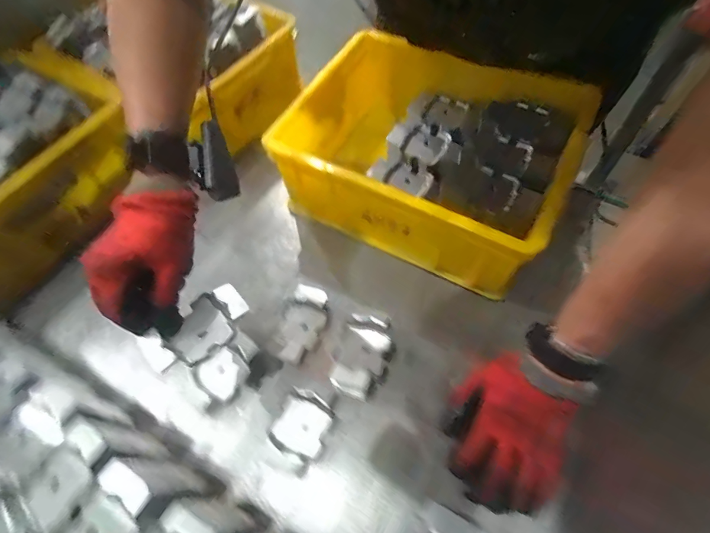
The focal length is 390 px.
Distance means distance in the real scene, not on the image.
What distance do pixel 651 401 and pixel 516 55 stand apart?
39.5 centimetres

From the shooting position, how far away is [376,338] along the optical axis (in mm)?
420

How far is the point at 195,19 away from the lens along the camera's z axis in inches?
13.59

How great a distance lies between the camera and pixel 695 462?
237mm

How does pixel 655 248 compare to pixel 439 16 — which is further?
pixel 439 16

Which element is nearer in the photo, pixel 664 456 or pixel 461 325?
pixel 664 456

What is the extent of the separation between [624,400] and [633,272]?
10.9cm

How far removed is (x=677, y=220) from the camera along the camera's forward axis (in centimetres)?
25.7

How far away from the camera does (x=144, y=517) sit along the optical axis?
27.5 centimetres

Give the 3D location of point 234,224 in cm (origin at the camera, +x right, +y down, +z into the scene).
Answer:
(-16.9, -5.8, 54.5)

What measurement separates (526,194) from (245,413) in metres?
0.40

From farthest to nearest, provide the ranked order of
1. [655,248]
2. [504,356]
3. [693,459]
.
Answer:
1. [504,356]
2. [655,248]
3. [693,459]

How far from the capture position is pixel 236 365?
1.462 ft

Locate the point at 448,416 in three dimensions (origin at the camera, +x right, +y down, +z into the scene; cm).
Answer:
(9.8, 15.6, 40.7)

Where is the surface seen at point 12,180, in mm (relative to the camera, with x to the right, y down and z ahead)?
(-395, -99, 451)

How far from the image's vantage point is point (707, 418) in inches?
9.72

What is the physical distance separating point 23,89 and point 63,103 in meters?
0.06

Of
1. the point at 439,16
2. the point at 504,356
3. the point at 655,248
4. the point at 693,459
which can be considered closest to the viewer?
the point at 693,459

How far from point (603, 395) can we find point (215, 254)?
0.46 metres

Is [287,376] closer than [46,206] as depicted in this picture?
Yes

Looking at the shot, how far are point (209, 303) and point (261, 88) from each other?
0.37 metres

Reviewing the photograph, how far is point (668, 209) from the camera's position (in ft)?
0.86

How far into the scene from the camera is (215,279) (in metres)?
0.51
